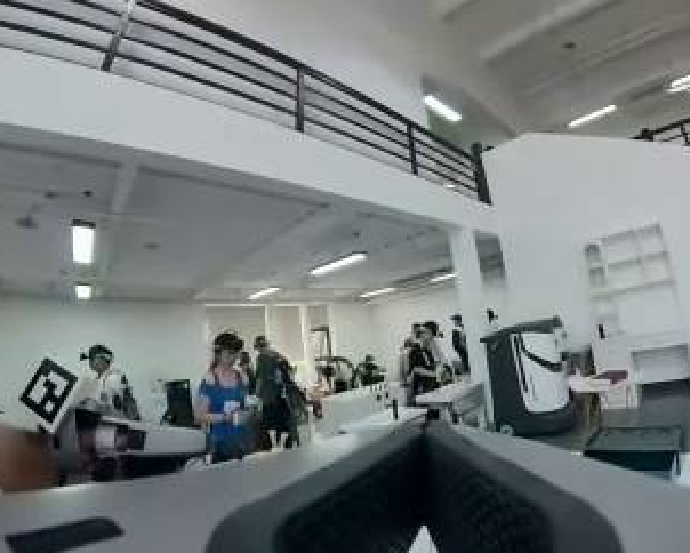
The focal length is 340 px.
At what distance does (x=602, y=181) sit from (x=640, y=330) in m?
1.727

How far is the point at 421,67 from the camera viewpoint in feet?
13.579

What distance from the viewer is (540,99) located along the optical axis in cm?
609.9

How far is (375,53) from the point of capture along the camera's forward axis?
372.6 centimetres

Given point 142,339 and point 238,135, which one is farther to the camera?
point 142,339

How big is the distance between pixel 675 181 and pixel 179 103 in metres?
4.423

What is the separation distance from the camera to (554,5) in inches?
156.87

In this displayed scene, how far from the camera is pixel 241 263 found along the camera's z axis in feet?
16.326

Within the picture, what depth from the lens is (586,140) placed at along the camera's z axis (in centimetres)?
322.2

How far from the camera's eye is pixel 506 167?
13.531 ft

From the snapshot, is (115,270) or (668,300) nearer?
(668,300)

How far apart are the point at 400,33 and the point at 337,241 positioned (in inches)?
115.14

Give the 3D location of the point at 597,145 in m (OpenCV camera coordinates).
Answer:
(2.852, -1.531, 3.114)

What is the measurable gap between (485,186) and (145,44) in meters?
4.128

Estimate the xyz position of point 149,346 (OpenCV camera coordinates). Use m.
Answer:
(-3.717, 1.314, 6.384)

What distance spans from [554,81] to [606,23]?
5.366 feet

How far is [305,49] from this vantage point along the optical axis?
3.116m

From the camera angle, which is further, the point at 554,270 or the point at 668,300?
the point at 554,270

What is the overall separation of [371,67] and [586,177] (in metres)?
2.858

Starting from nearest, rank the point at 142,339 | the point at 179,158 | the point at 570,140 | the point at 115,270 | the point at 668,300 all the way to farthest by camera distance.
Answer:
the point at 179,158, the point at 668,300, the point at 570,140, the point at 115,270, the point at 142,339

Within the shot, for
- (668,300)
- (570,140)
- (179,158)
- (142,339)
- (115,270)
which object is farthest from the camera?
(142,339)

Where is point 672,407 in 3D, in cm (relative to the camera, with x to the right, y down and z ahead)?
(281.9, 125.7, 210.7)

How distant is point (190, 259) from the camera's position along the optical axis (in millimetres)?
4576
